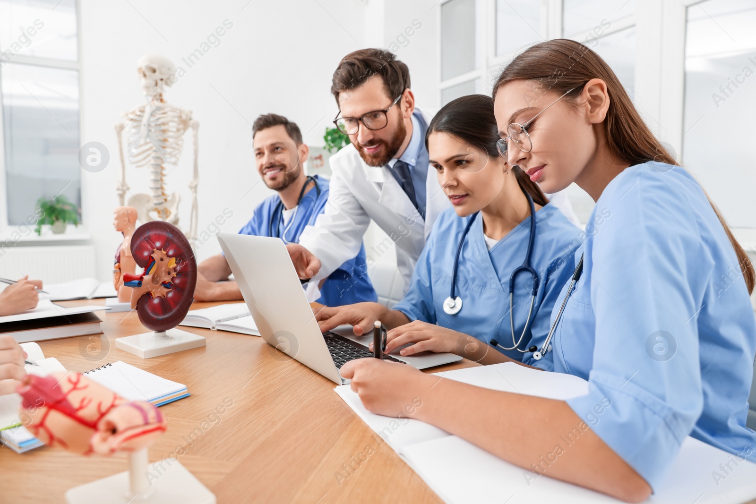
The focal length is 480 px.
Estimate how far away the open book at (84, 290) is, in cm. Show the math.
Edge pixels: (44, 290), (113, 285)
Physical size ≈ 26.7 cm
Size in pixels = √((113 - 44)² + (290 - 285)²) = 69 px
Depth = focal length × physical size / size in pixels = 480 × 26.7 / 69 = 185.7 cm
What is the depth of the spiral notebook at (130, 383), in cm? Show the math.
Edge pixels: (84, 373), (189, 394)
Physical size ≈ 18.2 cm
Size in pixels = √((189 - 84)² + (394 - 373)²) = 107 px
Depth = focal length × physical size / size in pixels = 480 × 18.2 / 107 = 81.6 cm
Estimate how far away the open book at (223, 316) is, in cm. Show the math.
Edge pixels: (180, 324), (260, 335)
Physical size ≈ 22.6 cm
Size in pixels = √((260 - 180)² + (335 - 324)²) = 81 px
Depth = focal length × physical size / size in pixels = 480 × 22.6 / 81 = 133.9 cm
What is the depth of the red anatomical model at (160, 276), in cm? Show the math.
Edge pixels: (172, 224), (150, 329)
Physical size ≈ 24.3 cm
Size in pixels = √((172 - 150)² + (329 - 224)²) = 107 px
Depth = focal length × physical size / size in pixels = 480 × 24.3 / 107 = 109.0 cm
